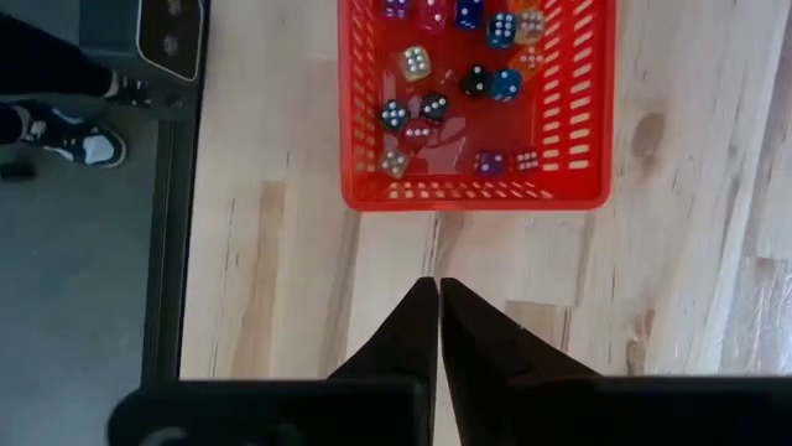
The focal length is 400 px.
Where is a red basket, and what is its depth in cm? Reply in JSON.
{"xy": [559, 118], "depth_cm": 19.9}
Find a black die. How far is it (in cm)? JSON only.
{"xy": [436, 100], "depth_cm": 20.7}
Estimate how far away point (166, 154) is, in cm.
22.3
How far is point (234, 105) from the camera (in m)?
0.22
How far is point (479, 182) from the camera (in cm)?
21.4
